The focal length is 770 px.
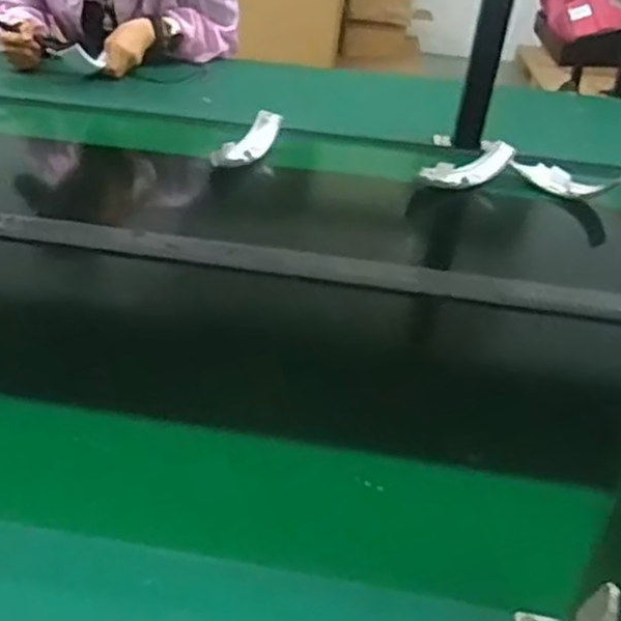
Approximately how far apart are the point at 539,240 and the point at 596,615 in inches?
36.33

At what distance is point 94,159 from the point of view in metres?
1.721

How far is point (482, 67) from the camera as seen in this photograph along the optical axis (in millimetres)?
1229

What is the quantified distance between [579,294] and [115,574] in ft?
1.993

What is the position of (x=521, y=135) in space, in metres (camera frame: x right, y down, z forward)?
(0.444, -0.373, 1.665)

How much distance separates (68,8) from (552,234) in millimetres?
1059

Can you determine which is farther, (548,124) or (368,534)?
(548,124)

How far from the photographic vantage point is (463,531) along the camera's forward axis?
58.9 cm

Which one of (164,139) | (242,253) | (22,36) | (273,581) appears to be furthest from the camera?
(164,139)

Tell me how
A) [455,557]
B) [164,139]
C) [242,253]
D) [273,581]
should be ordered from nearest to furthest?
[273,581], [455,557], [242,253], [164,139]

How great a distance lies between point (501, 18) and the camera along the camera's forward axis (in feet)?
3.896

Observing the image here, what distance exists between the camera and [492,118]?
170.0cm

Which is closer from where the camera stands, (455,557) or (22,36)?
(455,557)

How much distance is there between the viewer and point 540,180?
118.9 centimetres

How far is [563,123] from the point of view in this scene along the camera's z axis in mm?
1638

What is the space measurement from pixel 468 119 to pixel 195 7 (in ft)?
2.039

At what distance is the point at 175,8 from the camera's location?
4.863 ft

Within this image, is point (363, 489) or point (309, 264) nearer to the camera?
point (363, 489)

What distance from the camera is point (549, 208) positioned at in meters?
1.170

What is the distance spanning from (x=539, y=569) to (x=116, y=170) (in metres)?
1.454

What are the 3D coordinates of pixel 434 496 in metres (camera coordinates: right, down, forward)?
(0.094, 0.142, 0.610)

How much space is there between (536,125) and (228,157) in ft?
2.619

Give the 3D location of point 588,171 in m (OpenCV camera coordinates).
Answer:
(0.421, -0.214, 1.215)
